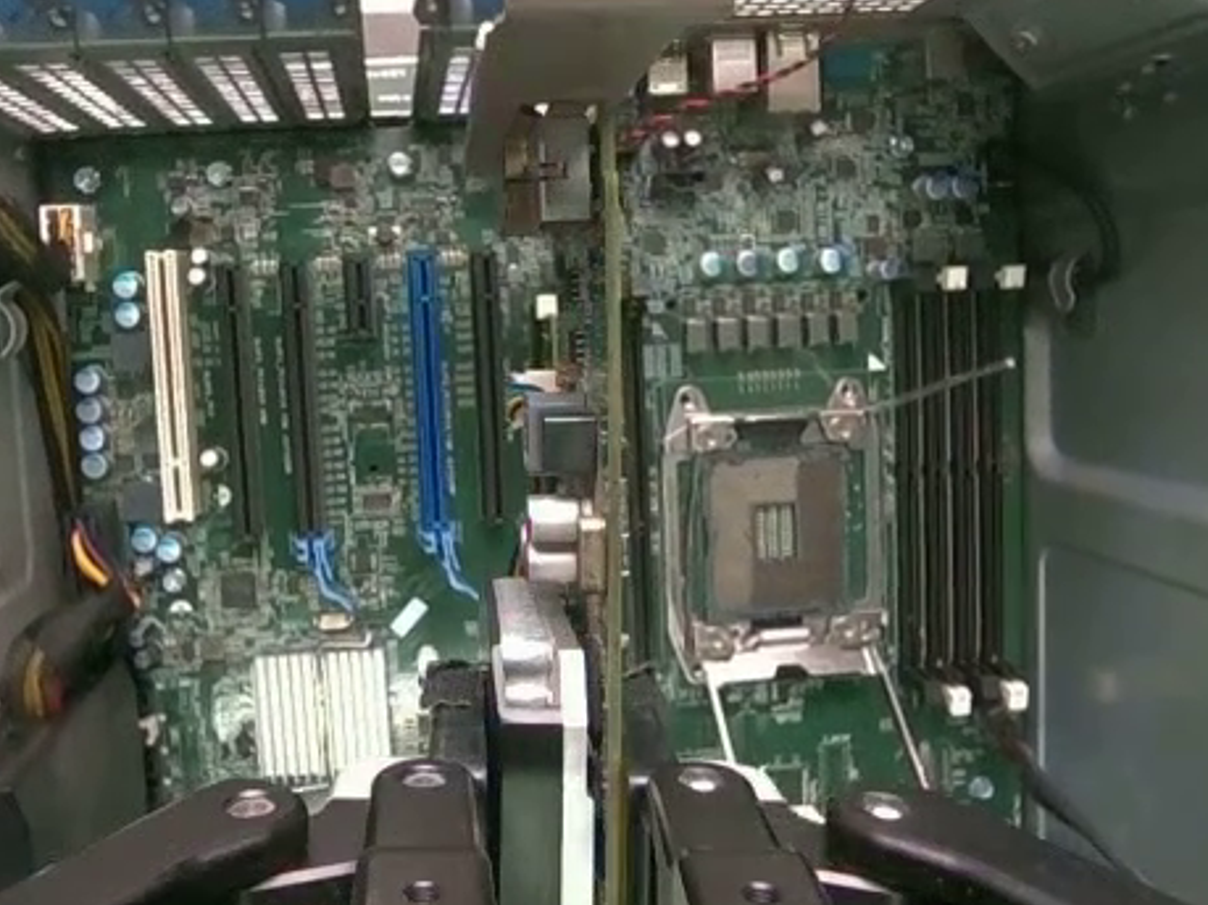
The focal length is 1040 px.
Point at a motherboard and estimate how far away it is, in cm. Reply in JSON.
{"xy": [314, 324], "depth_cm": 34.0}
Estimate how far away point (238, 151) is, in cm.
33.6
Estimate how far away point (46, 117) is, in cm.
29.7
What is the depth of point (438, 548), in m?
0.339
